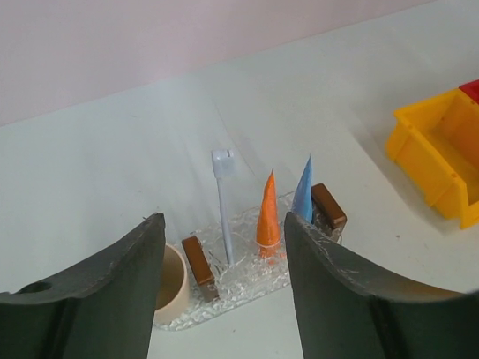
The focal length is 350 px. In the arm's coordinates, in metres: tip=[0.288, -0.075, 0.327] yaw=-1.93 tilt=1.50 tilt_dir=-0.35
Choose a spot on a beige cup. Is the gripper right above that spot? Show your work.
Beige cup: at (170, 303)
Going straight down, the gripper lands at: (248, 352)
Offset right in the picture ≈ -0.072 m
Offset up in the picture ≈ 0.027 m
Picture right, in the arm's axes = (cos(yaw), sin(yaw)) = (cos(-1.93), sin(-1.93)) = (-0.352, -0.936)
Picture up, in the arm's axes = (-sin(yaw), cos(yaw)) = (0.936, -0.352)
Move = offset right · picture right + offset up · picture up = -0.072 · (-0.352, -0.936) + 0.027 · (0.936, -0.352) = (0.051, 0.058) m
Goal = tip + move = (0.288, -0.075) + (0.051, 0.058) = (0.339, -0.017) m
Distance to move = √(0.051² + 0.058²) = 0.077 m
Lined up (within 0.02 m)? 0.077 ≥ 0.02, so no
